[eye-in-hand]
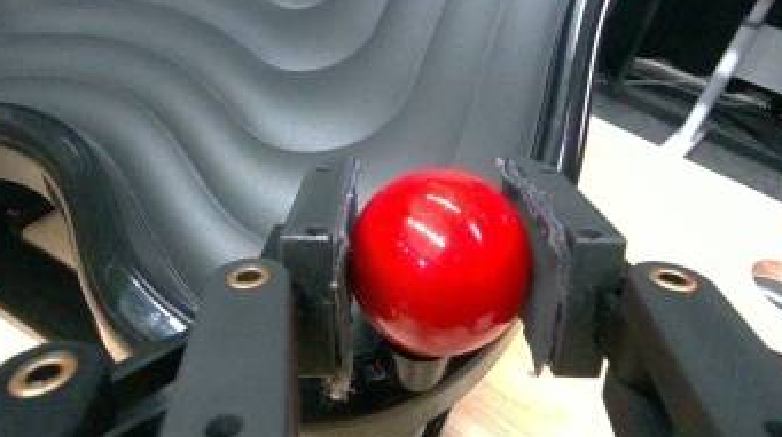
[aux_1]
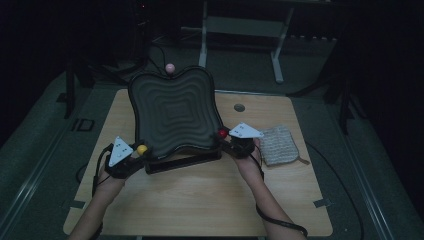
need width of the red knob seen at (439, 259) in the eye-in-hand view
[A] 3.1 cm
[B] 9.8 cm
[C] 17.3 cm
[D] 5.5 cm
[A]

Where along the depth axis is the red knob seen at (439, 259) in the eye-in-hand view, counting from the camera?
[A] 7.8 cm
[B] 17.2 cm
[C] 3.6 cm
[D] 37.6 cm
[A]

